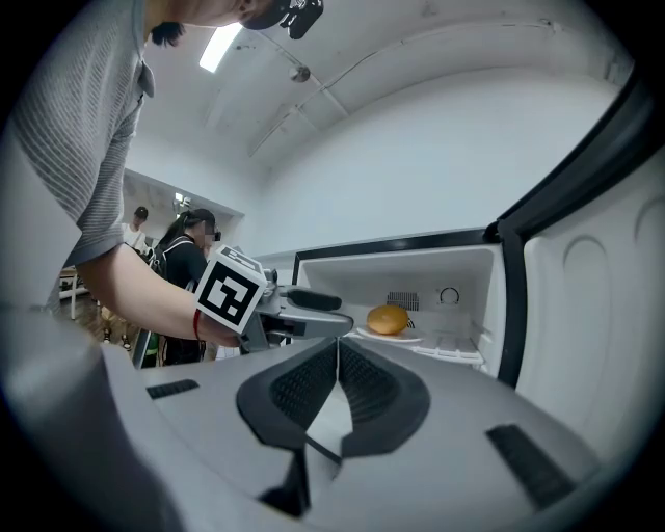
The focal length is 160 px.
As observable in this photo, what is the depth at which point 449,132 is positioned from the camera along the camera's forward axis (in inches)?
29.30

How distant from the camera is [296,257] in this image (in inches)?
15.48

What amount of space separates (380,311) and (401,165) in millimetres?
1061

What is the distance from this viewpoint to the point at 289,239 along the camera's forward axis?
159.5 cm

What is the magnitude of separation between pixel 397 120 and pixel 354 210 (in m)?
0.933

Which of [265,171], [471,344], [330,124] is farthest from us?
[265,171]

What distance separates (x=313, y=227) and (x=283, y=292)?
1229 mm

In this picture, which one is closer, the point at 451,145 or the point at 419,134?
the point at 451,145

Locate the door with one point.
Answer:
[597,312]

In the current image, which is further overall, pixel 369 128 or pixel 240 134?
pixel 240 134

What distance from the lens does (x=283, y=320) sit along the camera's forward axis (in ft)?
0.551

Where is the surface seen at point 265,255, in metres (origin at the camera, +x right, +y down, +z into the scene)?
(-0.853, -0.079, 1.856)

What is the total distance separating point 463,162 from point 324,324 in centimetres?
114.6

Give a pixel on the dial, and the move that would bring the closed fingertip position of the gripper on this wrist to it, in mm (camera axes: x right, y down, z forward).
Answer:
[449, 297], offset (291, 37, 226)

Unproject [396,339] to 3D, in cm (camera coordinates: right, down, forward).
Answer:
(11.5, 14.4, 26.2)

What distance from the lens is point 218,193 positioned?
1.990m

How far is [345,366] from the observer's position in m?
0.093

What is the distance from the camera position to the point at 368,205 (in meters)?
1.065

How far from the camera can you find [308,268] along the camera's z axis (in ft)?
1.239
